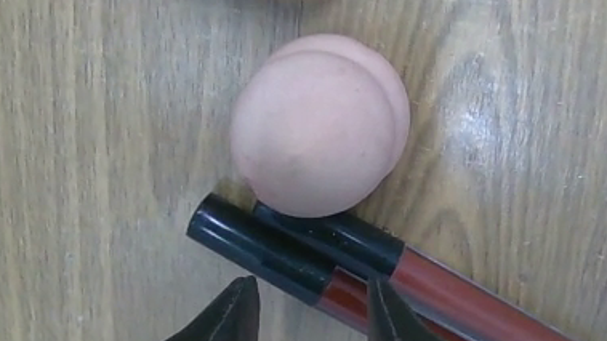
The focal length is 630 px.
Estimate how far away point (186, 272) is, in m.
0.178
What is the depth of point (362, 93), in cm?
11.8
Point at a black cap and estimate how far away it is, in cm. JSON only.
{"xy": [241, 237], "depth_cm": 16.2}
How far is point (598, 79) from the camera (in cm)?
15.4
